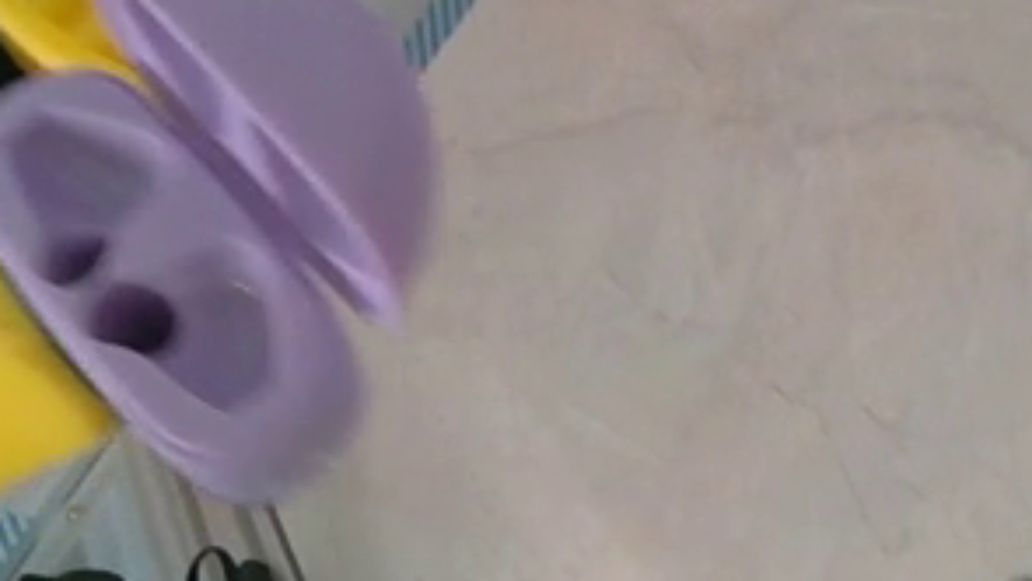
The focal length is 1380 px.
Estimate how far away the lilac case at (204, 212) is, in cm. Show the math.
Actual size ≈ 4.1 cm
Edges: (88, 376), (354, 3)
Size in the image = √((354 − 88)² + (376 − 3)²) = 458 px
Depth = focal length × actual size / size in the image = 1380 × 4.1 / 458 = 12.4 cm
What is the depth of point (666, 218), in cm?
58.8
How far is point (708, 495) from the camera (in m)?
0.51
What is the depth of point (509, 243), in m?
0.65
